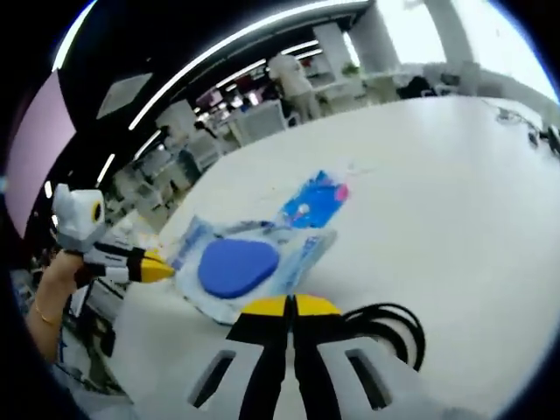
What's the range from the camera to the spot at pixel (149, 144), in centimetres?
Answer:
399.1
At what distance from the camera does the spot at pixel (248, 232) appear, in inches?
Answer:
8.8
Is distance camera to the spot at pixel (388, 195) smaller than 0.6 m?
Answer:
Yep
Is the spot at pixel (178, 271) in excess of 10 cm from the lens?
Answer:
Yep
